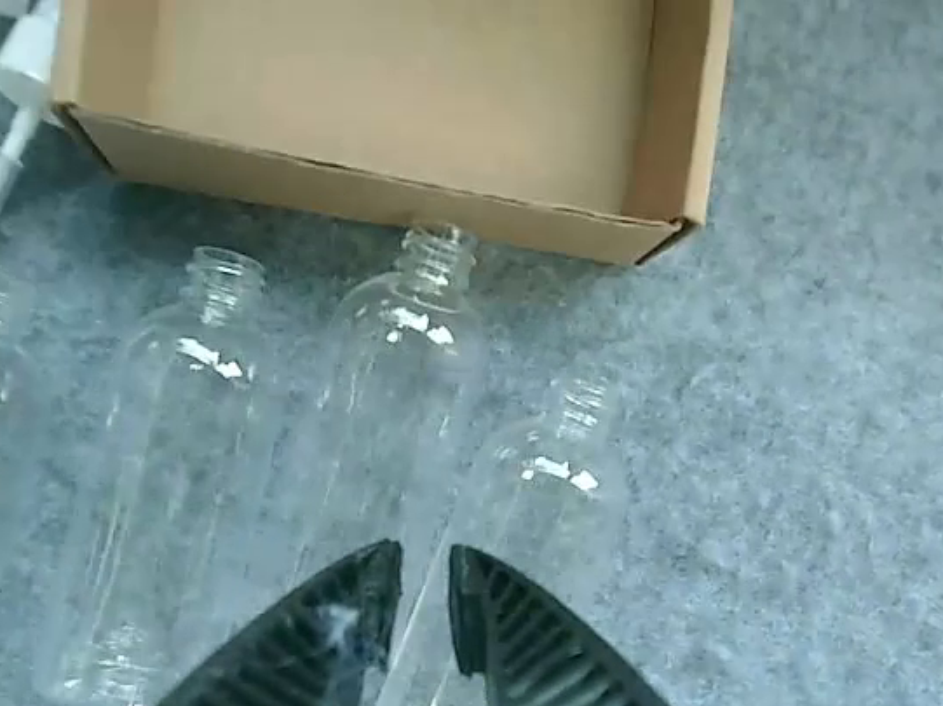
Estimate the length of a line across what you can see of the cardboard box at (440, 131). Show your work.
True span ≈ 15.4 cm
Edges: (74, 131), (715, 131)
Span in pixels = 715 - 74 = 641 px
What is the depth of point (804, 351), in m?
0.24
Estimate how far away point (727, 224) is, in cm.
23.9
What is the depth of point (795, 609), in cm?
23.5
